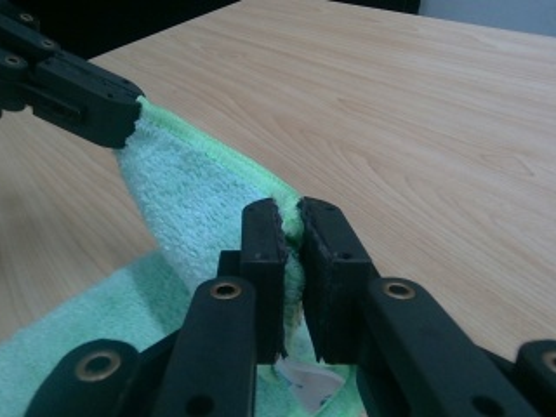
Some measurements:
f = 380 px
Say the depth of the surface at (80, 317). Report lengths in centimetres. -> 19.1
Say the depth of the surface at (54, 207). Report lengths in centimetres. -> 26.0
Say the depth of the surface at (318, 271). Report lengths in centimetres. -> 8.2
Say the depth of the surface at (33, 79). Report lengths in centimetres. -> 13.7
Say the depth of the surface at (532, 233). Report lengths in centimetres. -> 20.7
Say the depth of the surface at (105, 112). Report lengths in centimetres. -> 14.1
